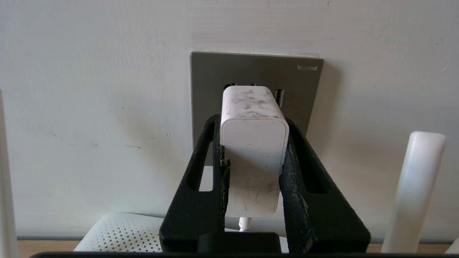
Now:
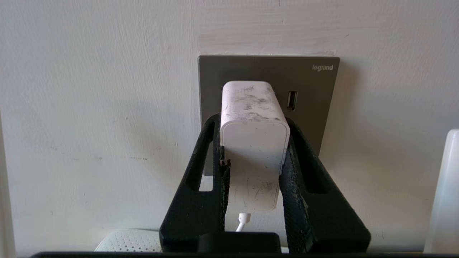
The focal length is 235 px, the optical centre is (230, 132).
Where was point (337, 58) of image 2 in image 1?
[322, 60]
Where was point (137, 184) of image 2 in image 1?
[131, 171]
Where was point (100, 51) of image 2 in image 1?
[98, 43]
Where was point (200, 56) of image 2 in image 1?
[193, 53]
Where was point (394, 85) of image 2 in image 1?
[375, 87]
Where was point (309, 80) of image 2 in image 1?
[295, 80]
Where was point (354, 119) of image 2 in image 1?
[336, 118]
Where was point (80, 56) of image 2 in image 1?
[78, 47]
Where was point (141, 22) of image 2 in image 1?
[137, 18]
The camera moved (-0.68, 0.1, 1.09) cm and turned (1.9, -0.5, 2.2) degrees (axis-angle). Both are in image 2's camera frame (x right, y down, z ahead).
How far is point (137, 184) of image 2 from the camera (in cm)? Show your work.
In image 1: (131, 171)
Lens distortion: small
Corrected for the turn = (131, 171) rotated by (-1.9, 0.5, -2.2) degrees = (135, 183)
Disparity in x = 135 - 137 = -2 px, too small to triangulate
Depth by eye ≈ 19.6 cm
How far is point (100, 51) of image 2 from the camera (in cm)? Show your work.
In image 1: (98, 43)
Lens distortion: small
Corrected for the turn = (98, 43) rotated by (-1.9, 0.5, -2.2) degrees = (99, 57)
Disparity in y = 57 - 51 = 6 px, too small to triangulate
Depth by eye ≈ 15.3 cm
